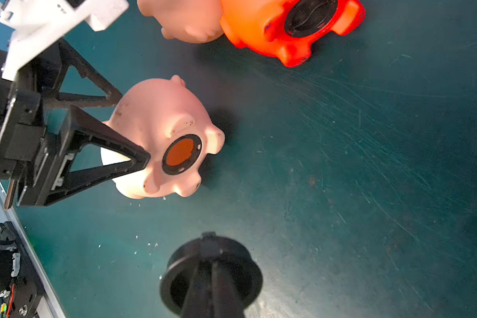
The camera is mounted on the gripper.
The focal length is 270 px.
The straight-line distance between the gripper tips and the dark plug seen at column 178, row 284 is 1.1 cm.
